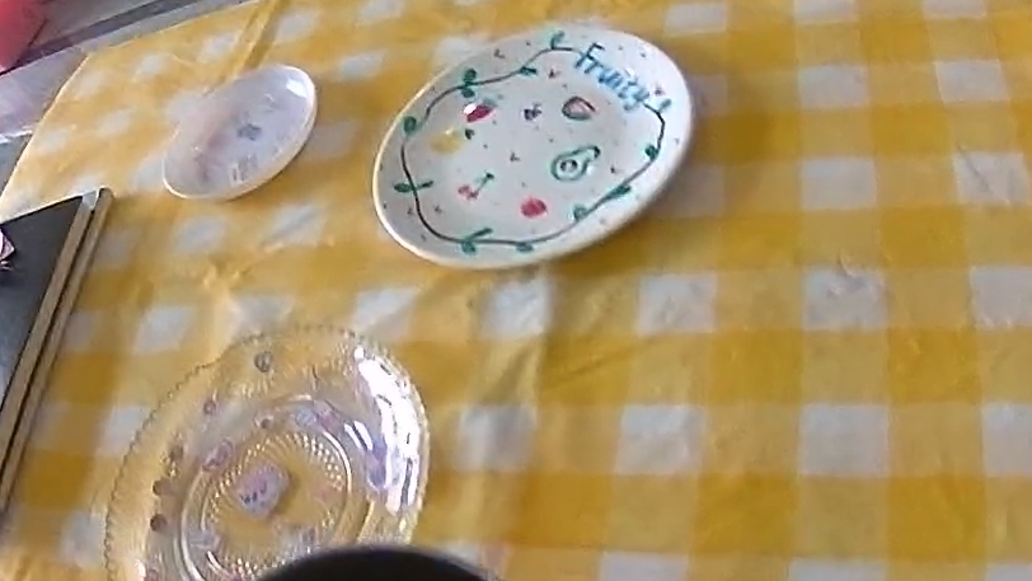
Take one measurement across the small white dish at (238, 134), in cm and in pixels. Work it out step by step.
Physical size: about 9.8 cm
Edges: (161, 180), (316, 92)
Size in pixels = sqrt((316 - 161)^2 + (180 - 92)^2) = 178 px
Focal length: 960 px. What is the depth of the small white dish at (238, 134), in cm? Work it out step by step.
Distance = focal length * physical size / size in pixels = 960 * 9.8 / 178 = 52.9 cm
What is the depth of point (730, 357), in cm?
32.5
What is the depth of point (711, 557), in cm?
29.2
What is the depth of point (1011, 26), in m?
0.345
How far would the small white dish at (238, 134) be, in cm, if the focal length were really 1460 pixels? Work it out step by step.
Distance = focal length * physical size / size in pixels = 1460 * 9.8 / 178 = 80.4 cm
